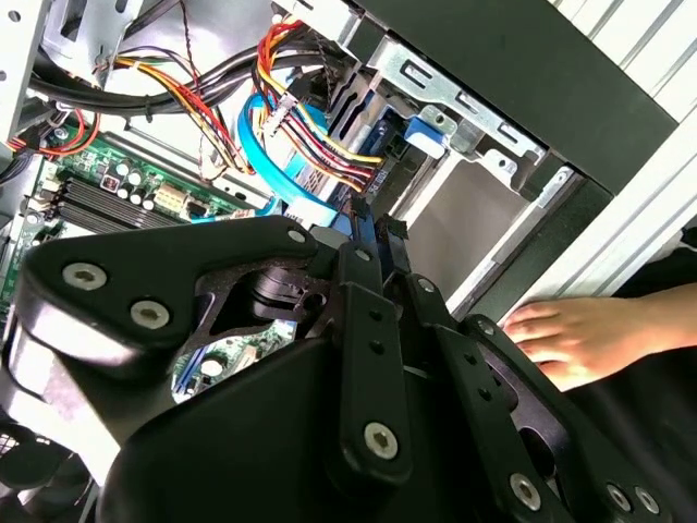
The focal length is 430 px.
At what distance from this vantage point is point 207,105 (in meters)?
0.253

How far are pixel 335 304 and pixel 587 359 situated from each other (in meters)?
0.424

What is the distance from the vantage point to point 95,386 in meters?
0.065

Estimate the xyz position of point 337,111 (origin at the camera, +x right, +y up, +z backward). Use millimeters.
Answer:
(-6, 85, -249)

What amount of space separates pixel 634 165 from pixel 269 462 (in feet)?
0.627

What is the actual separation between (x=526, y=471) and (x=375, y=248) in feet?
0.255

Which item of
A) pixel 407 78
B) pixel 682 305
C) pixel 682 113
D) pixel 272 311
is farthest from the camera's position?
pixel 682 305

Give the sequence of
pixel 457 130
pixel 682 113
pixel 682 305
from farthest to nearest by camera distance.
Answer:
pixel 682 305 > pixel 682 113 > pixel 457 130

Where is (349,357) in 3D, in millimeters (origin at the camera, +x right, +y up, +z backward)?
(0, -18, -77)

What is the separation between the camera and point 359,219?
0.491 ft

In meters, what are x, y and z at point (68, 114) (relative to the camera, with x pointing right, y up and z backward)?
(-0.182, 0.094, -0.278)

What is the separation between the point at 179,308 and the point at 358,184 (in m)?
0.126

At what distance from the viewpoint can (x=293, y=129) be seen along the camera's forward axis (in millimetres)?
171

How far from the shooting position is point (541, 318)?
445mm

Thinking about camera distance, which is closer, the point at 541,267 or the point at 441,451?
the point at 441,451

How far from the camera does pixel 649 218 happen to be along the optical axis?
0.414 metres

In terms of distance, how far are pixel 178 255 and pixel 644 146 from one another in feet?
0.615

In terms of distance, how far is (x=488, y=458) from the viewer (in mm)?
70

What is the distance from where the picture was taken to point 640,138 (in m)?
0.175

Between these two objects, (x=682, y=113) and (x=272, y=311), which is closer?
(x=272, y=311)

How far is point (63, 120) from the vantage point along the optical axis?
0.278 metres

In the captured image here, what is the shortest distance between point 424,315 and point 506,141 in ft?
0.321

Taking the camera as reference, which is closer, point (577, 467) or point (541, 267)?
point (577, 467)
